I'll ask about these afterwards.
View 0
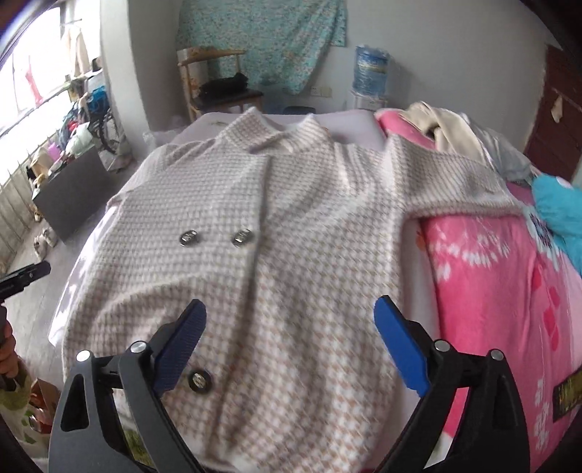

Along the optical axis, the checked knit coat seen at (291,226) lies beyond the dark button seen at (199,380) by 4.0 inches.
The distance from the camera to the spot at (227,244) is 10.2 inches.
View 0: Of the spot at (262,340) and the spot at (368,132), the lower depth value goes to the spot at (262,340).
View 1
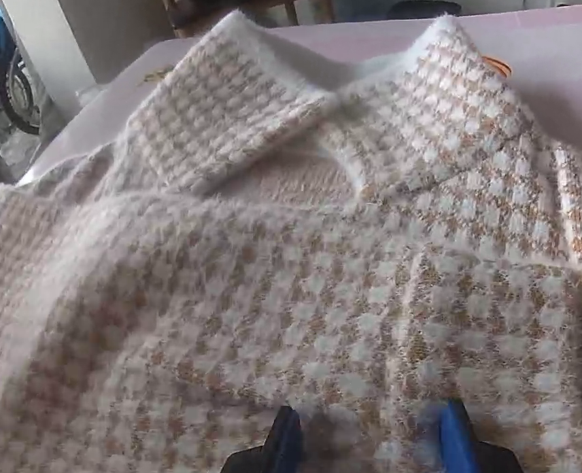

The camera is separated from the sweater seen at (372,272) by 5.7 inches.
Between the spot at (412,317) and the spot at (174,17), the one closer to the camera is the spot at (412,317).
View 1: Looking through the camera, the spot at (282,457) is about 3.6 inches away.
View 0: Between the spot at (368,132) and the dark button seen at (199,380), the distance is 23.8 inches.
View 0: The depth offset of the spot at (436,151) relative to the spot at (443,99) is -37.2 inches.
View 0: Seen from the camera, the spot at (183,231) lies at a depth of 11.0 inches.
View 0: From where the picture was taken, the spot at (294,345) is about 8.2 inches away.
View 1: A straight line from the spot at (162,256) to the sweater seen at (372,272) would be 3.6 inches long.
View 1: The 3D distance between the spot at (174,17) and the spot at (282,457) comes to 42.9 inches.
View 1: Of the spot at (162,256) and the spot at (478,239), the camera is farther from the spot at (162,256).
